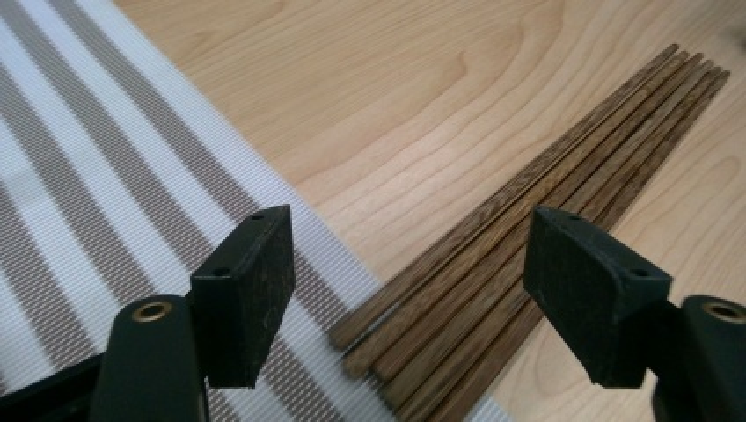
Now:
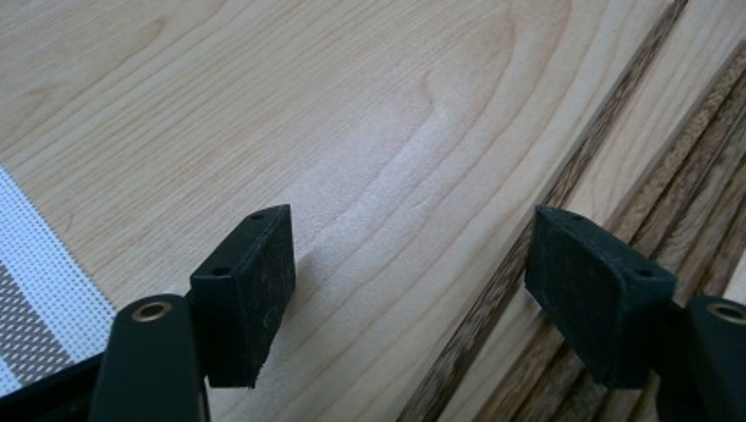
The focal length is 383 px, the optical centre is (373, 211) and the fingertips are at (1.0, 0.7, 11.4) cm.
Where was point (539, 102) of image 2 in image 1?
[537, 75]
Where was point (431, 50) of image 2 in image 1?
[466, 39]
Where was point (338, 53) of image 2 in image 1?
[403, 34]
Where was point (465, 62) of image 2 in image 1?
[488, 48]
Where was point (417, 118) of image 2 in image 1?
[456, 75]
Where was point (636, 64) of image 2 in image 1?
[602, 63]
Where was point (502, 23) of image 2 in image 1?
[514, 29]
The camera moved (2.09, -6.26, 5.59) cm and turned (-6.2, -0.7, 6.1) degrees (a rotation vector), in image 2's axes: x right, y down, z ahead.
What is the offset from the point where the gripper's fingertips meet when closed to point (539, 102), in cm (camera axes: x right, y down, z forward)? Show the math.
In image 1: (537, 75)
Lens distortion: small
With the camera's turn undone = (537, 75) rotated by (6.2, 0.7, -6.1) degrees = (532, 7)
Parallax in y = 7 - 102 = -95 px
Pixels from centre = 7 - 211 = -204 px
Depth = (focal length * move down - pixels from centre * move ahead) / parallax = (383 * (-6.26) - (-204) * 5.59) / (-95) = (-2397.58 - (-1140.36)) / (-95) = -1257.22 / (-95) = 13.2 cm
Right of the camera = (x - centre x) * depth / focal length = (539 - 373) * 13.2 / 383 = 5.7 cm
Down from the camera = (y - centre y) * depth / focal length = (102 - 211) * 13.2 / 383 = -3.8 cm
From the fingertips = (right, down, depth) - fingertips = (5.7, -3.8, 13.2) - (1.0, 0.7, 11.4) = (4.7, -4.5, 1.8) cm
Between the fingers? no
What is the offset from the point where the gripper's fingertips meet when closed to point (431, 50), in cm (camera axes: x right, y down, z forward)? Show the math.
In image 1: (466, 39)
Lens distortion: small
With the camera's turn undone = (466, 39) rotated by (6.2, 0.7, -6.1) degrees = (454, -24)
Parallax in y = -24 - 50 = -74 px
Pixels from centre = -24 - 211 = -235 px
Depth = (focal length * move down - pixels from centre * move ahead) / parallax = (383 * (-6.26) - (-235) * 5.59) / (-74) = (-2397.58 - (-1313.65)) / (-74) = -1083.93 / (-74) = 14.6 cm
Right of the camera = (x - centre x) * depth / focal length = (431 - 373) * 14.6 / 383 = 2.2 cm
Down from the camera = (y - centre y) * depth / focal length = (50 - 211) * 14.6 / 383 = -6.1 cm
From the fingertips = (right, down, depth) - fingertips = (2.2, -6.1, 14.6) - (1.0, 0.7, 11.4) = (1.2, -6.8, 3.2) cm
Between the fingers? no
